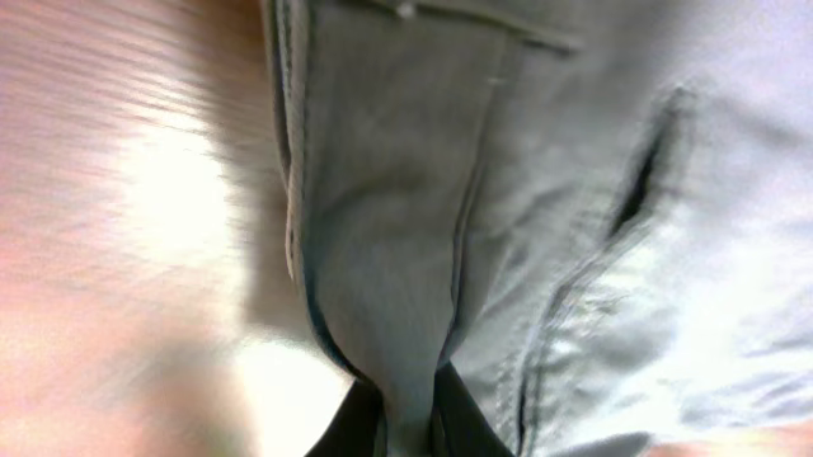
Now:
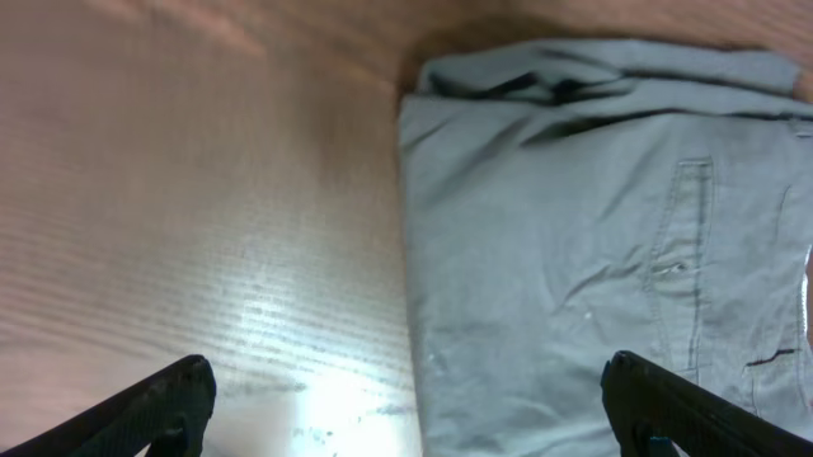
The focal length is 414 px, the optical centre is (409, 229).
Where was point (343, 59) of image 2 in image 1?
out of view
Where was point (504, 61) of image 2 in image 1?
out of view
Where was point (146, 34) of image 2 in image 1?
out of view
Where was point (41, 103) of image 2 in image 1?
out of view
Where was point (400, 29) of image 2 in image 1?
out of view
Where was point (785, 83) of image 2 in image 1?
out of view
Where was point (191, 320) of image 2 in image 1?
[106, 243]
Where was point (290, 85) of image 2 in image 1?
out of view
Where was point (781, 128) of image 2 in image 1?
out of view
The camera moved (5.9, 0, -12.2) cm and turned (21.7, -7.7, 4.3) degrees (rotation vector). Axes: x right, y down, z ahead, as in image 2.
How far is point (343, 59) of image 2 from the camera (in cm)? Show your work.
Same point in image 1: out of view, so can't triangulate
Depth by eye ~ 22.3 cm
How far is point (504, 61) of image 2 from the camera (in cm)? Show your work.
Same point in image 1: out of view, so can't triangulate
Depth by eye ~ 22.7 cm
